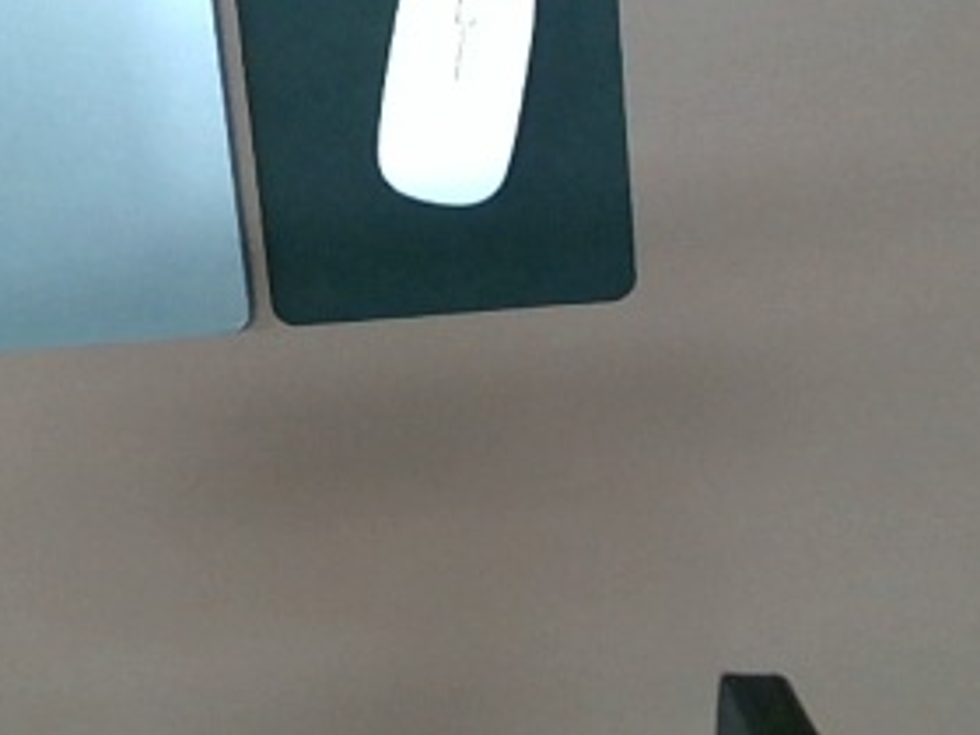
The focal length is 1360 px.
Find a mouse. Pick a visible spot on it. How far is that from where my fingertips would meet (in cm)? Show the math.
Where the fingertips would meet: at (321, 706), depth: about 16.4 cm
Mouse: at (456, 68), depth: about 58.5 cm
Forward = object depth - fingertip depth = 58.5 - 16.4 = 42.1 cm
Right of the fingertips: about 3.2 cm
Down from the fingertips: about -11.6 cm
Straight-line distance = sqrt(forward^2 + right^2 + down^2) = sqrt(42.1^2 + 3.2^2 + (-11.6)^2) = 43.8 cm
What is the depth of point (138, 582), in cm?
64.3
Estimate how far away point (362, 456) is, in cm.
62.5
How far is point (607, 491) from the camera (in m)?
0.62
